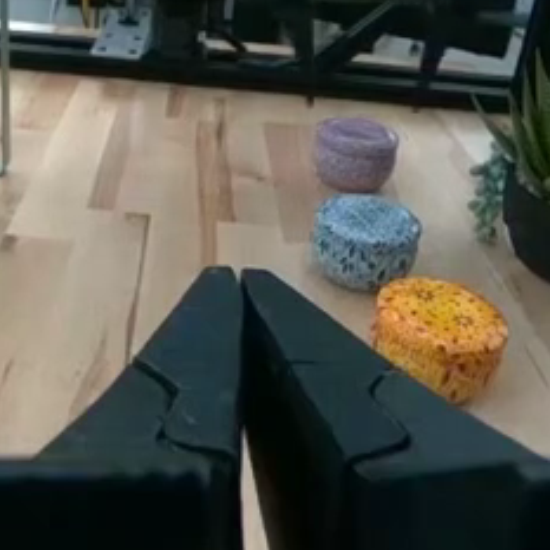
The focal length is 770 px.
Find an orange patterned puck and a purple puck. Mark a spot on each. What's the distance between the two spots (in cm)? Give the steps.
Orange patterned puck: pixel (437, 326), depth ≈ 36.2 cm
Purple puck: pixel (355, 140), depth ≈ 57.7 cm
Difference across the image ≈ 9.7 cm
Depth difference = 57.7 − 36.2 = 21.5 cm
Straight-line distance = √(difference across the image² + depth difference²) = √(9.7² + 21.5²) = 23.6 cm
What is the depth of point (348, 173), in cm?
57.8
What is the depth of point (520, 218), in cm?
47.3
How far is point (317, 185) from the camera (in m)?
0.583
